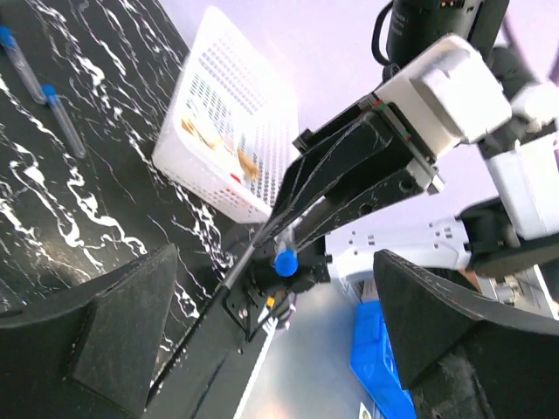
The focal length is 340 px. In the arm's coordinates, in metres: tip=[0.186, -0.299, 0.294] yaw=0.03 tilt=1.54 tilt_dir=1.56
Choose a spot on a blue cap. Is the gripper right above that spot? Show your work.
Blue cap: at (286, 265)
Spot straight below the gripper: (6, 358)
Error right in the image ≈ 0.043 m
Error up in the image ≈ 0.023 m
Image right, in the arm's axes = (cos(yaw), sin(yaw)) = (cos(0.03), sin(0.03)) = (1.000, 0.030)
Image up, in the arm's axes = (-sin(yaw), cos(yaw)) = (-0.030, 1.000)
Move = error right × image right + error up × image up = 0.043 × (1.000, 0.030) + 0.023 × (-0.030, 1.000) = (0.042, 0.024) m
New position = tip + move = (0.186, -0.299) + (0.042, 0.024) = (0.228, -0.275) m
Length of the move = √(0.042² + 0.024²) = 0.048 m
Lined up (within 0.02 m)? 0.048 ≥ 0.02, so no
